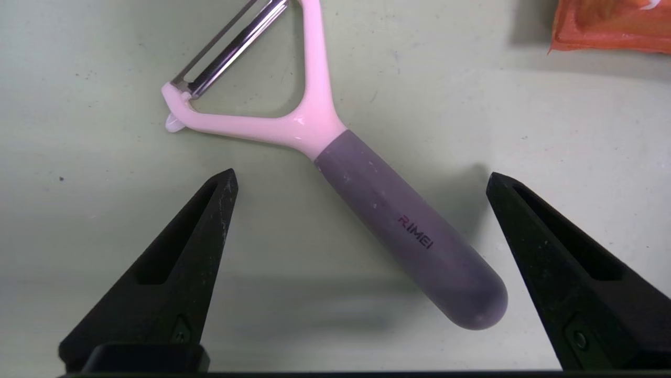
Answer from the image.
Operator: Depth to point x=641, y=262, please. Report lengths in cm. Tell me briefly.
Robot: Point x=641, y=262 sits about 13.6 centimeters away.
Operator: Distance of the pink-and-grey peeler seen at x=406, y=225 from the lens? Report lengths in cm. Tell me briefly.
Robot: Around 11.1 centimeters.
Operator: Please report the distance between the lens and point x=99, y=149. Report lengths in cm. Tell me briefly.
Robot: Somewhere near 12.7 centimeters.
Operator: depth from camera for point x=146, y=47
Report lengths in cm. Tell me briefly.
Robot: Roughly 12.5 centimeters from the viewpoint.
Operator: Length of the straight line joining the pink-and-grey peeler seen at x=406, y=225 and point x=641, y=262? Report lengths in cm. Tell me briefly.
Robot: Somewhere around 10.7 centimeters.
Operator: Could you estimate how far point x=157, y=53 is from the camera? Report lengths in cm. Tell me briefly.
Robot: Estimated at 12.6 centimeters.
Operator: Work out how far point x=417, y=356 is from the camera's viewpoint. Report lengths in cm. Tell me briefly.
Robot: The depth is 13.5 centimeters.
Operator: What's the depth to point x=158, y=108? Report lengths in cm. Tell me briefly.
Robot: Close to 12.7 centimeters.
